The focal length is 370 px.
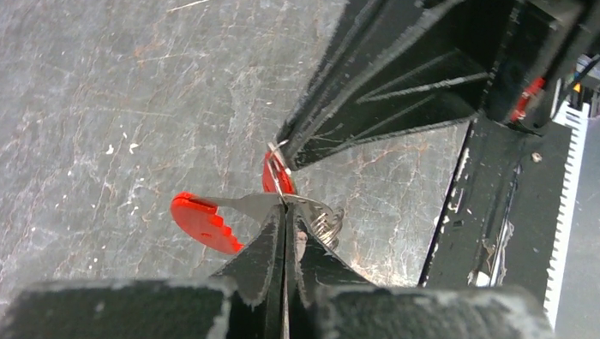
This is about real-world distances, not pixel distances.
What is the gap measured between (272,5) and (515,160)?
0.362 m

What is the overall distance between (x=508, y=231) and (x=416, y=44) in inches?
13.37

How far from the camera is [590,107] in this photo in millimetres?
468

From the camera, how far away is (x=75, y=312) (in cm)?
3.2

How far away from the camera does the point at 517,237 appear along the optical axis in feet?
1.277

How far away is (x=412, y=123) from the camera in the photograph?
15.1cm

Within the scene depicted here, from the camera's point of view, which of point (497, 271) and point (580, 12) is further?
point (497, 271)

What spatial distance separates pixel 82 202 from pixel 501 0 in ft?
1.285

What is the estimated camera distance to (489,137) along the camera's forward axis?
1.437 feet

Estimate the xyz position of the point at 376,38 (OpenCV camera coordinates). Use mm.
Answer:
(24, -41, 115)

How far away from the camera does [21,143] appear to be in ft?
1.279

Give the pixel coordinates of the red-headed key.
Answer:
[200,221]

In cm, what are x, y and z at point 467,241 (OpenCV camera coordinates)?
(17.2, 7.5, 38.5)

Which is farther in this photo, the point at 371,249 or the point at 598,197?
the point at 598,197

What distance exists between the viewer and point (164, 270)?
350 millimetres

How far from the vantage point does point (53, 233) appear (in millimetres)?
355

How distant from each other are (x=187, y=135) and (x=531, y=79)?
35.0 centimetres

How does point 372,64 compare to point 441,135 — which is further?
point 441,135
